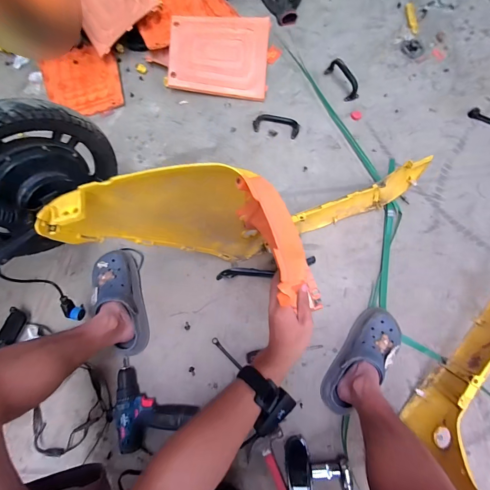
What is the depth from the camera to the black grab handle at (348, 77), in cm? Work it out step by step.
Edge pixels: (330, 62), (357, 98)
Actual span across the view ~ 15.0 cm
Apparent span = sqrt((357 - 330)**2 + (98 - 62)**2) = 45 px
Focal length ~ 270 px
Depth = focal length * actual span / apparent span = 270 * 15.0 / 45 = 90.0 cm
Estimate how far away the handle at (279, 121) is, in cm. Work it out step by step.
Edge pixels: (252, 121), (299, 130)
Actual span across the view ~ 15.6 cm
Apparent span = sqrt((299 - 252)**2 + (130 - 121)**2) = 48 px
Depth = focal length * actual span / apparent span = 270 * 15.6 / 48 = 87.8 cm
